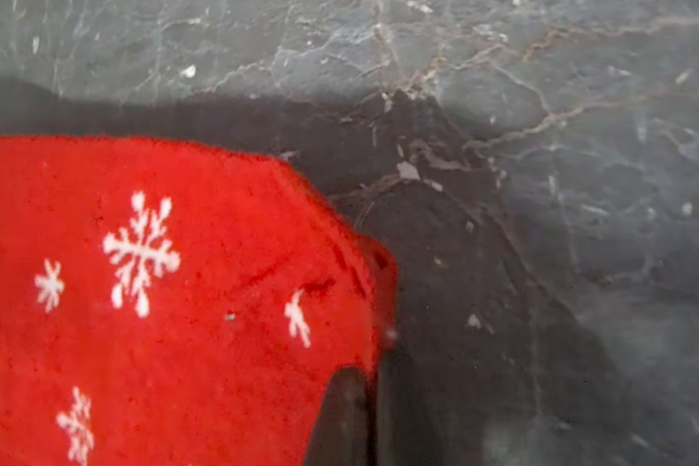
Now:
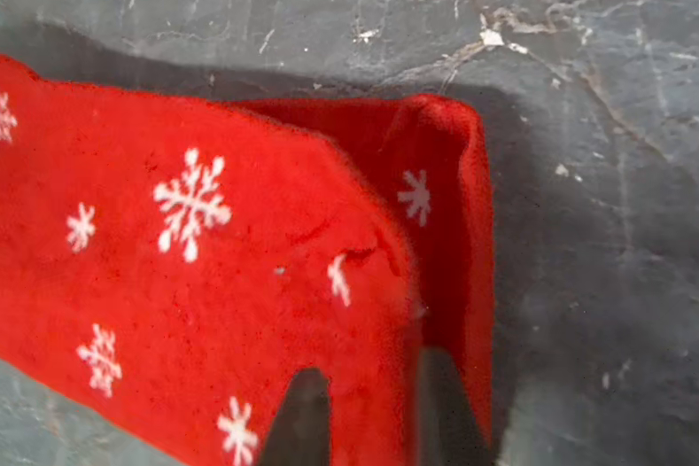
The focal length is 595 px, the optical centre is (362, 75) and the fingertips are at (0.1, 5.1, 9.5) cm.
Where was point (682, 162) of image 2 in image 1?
[592, 324]
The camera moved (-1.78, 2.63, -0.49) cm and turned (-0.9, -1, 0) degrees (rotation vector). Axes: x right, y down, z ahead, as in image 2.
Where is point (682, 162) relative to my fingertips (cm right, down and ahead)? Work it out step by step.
Match in image 1: (592, 324)
Lens distortion: small
With the camera's turn undone = (592, 324) rotated by (0.9, 1, 0) degrees = (602, 315)
Parallax in y = 315 - 162 = 153 px
Pixels from centre = 315 - 75 = 240 px
Depth = (focal length * move down - pixels from centre * move ahead) / parallax = (595 * 2.63 - 240 * (-0.49)) / 153 = (1564.85 - (-117.6)) / 153 = 1682.45 / 153 = 11.0 cm
Right of the camera = (x - centre x) * depth / focal length = (682 - 362) * 11.0 / 595 = 5.9 cm
Down from the camera = (y - centre y) * depth / focal length = (162 - 75) * 11.0 / 595 = 1.6 cm
From the fingertips = (right, down, depth) - fingertips = (5.9, 1.6, 11.0) - (0.1, 5.1, 9.5) = (5.8, -3.5, 1.5) cm
If I closed now, would that point be between the fingertips? no
